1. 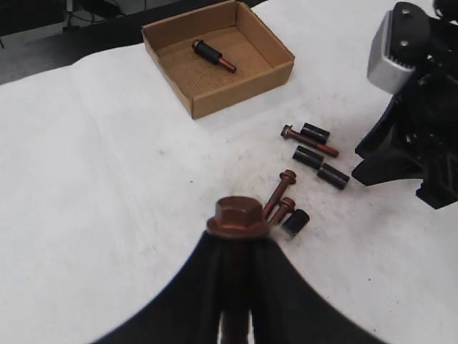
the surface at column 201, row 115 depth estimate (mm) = 457
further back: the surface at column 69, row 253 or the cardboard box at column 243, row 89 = cardboard box at column 243, row 89
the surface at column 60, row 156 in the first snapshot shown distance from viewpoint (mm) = 413
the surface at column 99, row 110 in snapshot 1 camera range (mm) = 455
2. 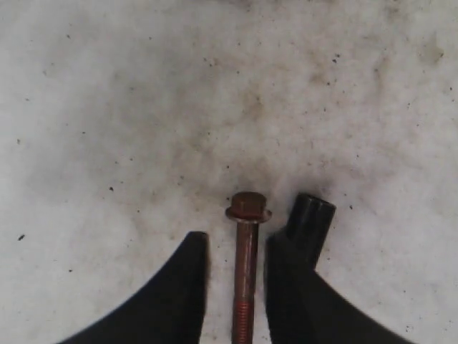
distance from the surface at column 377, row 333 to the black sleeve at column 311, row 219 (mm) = 91
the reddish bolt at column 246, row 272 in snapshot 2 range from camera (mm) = 159
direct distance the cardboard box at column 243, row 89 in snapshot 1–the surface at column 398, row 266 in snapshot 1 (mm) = 269
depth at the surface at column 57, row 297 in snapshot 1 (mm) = 327
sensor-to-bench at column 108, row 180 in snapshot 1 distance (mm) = 399
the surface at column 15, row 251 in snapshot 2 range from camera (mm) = 155
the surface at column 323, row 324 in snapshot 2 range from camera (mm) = 67
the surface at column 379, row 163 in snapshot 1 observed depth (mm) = 318
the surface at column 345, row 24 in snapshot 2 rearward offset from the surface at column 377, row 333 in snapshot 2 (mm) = 99
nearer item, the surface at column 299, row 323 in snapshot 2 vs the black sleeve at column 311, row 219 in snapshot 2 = surface at column 299, row 323 in snapshot 2
